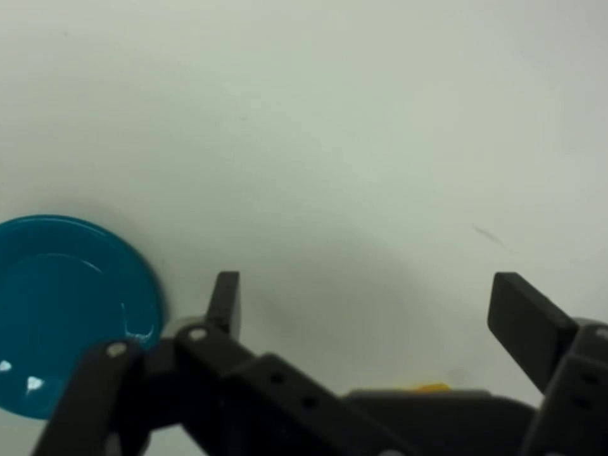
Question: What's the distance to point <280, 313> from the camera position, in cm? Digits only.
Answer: 22.6

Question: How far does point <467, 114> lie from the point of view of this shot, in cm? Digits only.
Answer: 21.4

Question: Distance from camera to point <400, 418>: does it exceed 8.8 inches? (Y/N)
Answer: N

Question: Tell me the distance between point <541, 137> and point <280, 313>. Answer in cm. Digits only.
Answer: 14.5

